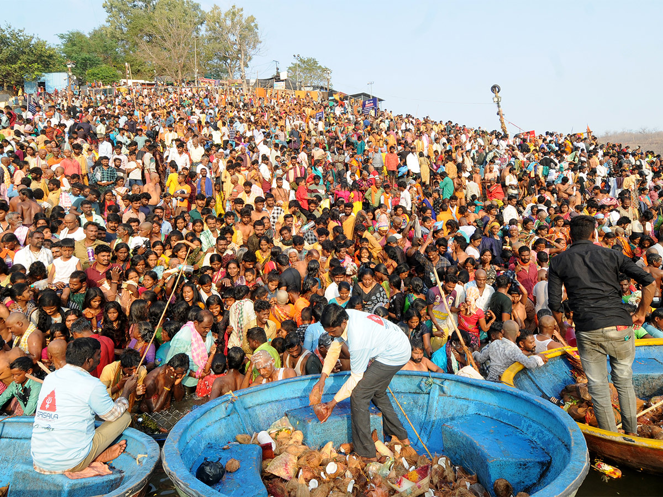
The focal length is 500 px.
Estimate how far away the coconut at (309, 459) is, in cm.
473.8
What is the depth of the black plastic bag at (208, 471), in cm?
427.7
